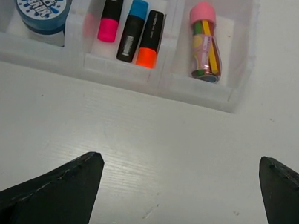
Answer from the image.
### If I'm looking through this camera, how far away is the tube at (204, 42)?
The tube at (204, 42) sits about 0.43 metres away.

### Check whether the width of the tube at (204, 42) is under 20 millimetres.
no

